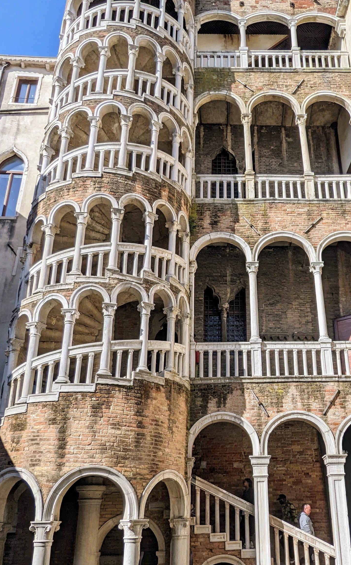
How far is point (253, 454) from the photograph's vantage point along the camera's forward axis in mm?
12828

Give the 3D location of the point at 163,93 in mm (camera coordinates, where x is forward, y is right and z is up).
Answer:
(16257, -354, 5654)

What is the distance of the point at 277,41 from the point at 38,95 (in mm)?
10151

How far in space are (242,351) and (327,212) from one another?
536cm

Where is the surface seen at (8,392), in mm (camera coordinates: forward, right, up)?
(12368, -4041, -2658)

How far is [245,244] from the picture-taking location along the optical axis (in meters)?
15.8

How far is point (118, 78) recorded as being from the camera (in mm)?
15447

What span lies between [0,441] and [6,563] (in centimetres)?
450

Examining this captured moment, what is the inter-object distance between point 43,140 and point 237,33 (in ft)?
34.0

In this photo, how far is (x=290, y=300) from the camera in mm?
17344

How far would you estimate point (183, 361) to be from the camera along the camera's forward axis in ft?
43.8

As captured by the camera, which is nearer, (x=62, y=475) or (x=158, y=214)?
(x=62, y=475)

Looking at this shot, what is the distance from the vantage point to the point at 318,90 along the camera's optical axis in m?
18.7

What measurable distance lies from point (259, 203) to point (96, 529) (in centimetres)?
1047

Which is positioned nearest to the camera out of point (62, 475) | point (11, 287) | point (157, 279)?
point (62, 475)

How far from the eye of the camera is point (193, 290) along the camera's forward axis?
16115 millimetres

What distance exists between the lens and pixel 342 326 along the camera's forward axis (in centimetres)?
1638

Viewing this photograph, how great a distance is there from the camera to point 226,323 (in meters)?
17.2

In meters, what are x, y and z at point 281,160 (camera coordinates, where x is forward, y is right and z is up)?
(19.82, 3.97, 4.49)

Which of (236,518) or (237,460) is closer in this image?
(236,518)

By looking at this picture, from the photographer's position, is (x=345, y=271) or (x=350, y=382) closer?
(x=350, y=382)

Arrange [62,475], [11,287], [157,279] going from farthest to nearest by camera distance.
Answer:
[11,287]
[157,279]
[62,475]

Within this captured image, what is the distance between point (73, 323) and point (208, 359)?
3948 millimetres
